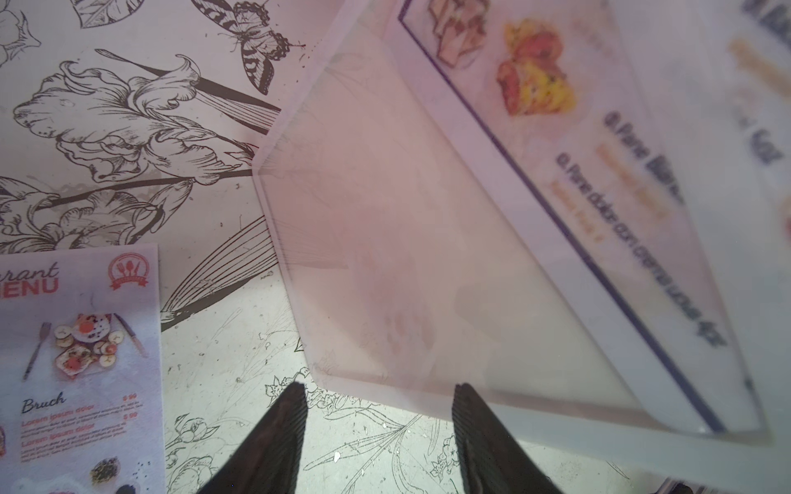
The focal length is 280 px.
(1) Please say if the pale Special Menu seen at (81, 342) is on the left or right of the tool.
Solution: left
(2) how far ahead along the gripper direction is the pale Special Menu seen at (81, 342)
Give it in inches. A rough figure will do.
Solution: 2
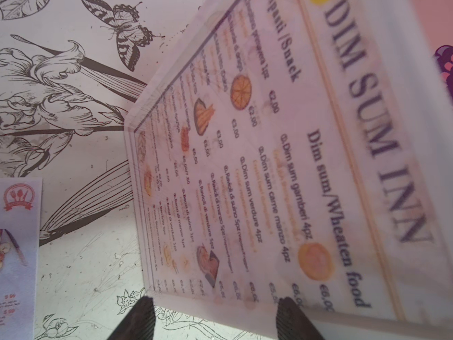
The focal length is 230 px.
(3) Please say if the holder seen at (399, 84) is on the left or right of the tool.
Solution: right
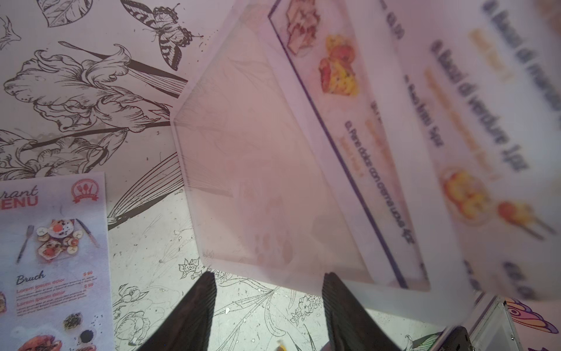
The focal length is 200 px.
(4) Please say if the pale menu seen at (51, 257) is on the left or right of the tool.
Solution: left
